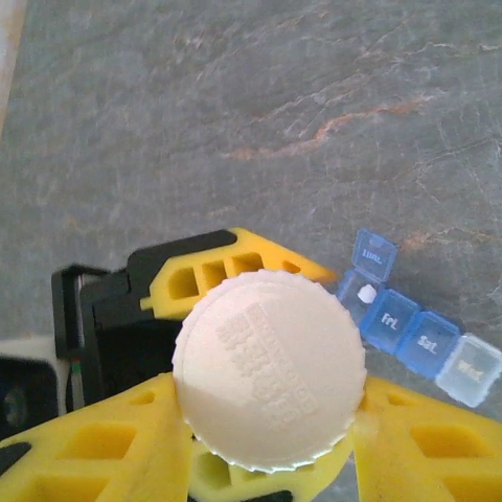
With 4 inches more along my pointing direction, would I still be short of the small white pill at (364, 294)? Yes.
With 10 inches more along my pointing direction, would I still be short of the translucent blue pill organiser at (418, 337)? No.
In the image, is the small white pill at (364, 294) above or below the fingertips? Above.
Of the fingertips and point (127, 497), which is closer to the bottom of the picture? Point (127, 497).
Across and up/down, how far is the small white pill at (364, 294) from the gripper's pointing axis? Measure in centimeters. Right by 6.6 centimeters, down by 8.9 centimeters.
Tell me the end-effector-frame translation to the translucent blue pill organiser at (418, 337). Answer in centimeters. Right by 9.5 centimeters, down by 9.9 centimeters, forward by 14.8 centimeters.
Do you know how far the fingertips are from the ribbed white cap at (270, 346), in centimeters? 1.7 centimeters.
